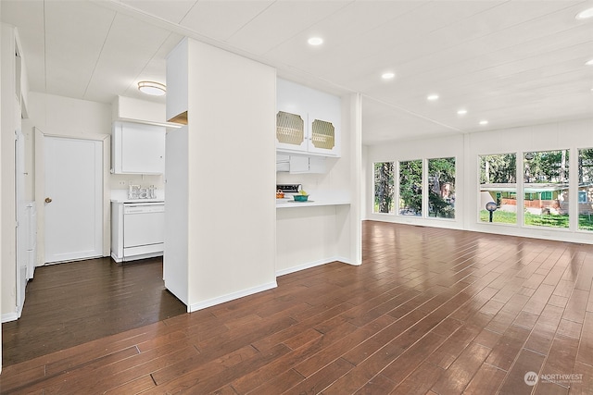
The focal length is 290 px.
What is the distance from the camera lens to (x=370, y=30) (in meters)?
2.73

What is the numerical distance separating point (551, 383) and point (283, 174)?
11.2 feet

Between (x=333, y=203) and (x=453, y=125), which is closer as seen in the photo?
(x=333, y=203)

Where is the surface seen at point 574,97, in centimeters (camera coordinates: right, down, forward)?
(456, -164, 482)

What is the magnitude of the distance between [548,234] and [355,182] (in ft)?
18.7

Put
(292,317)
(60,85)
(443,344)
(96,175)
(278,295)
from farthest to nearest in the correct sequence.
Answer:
1. (96,175)
2. (60,85)
3. (278,295)
4. (292,317)
5. (443,344)

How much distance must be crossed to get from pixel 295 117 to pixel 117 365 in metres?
3.32

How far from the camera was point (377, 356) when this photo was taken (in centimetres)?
211

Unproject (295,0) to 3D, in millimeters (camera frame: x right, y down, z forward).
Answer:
(-11, -1539, 2289)

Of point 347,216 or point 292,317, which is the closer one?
point 292,317

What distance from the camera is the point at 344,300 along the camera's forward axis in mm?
3148

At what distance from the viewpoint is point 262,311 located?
113 inches

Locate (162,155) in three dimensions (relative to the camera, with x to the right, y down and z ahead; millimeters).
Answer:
(-2416, -752, 5297)

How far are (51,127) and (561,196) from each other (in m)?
10.2

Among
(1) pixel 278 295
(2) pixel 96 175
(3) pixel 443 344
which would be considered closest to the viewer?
(3) pixel 443 344

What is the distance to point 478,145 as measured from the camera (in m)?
7.96

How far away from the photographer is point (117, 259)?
4.68 meters

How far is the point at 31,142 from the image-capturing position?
4.40 meters

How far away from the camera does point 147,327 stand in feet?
8.34

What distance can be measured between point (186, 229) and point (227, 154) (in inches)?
34.3

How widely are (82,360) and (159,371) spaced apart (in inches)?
24.2

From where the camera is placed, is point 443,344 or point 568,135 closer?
point 443,344

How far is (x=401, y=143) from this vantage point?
9.62m
